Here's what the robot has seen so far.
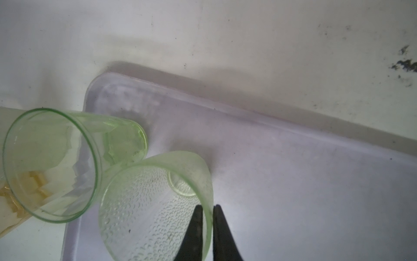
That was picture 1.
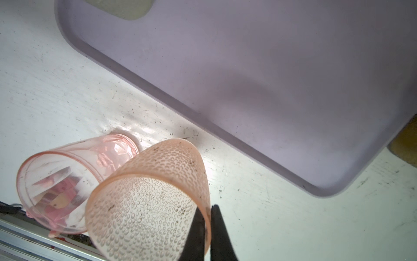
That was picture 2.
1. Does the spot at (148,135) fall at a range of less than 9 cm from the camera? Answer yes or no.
No
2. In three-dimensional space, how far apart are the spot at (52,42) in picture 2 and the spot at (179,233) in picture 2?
~22.8 cm
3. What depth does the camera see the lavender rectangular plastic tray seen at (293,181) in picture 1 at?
~15.1 cm
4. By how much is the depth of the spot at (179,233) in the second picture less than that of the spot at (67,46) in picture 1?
5.7 cm
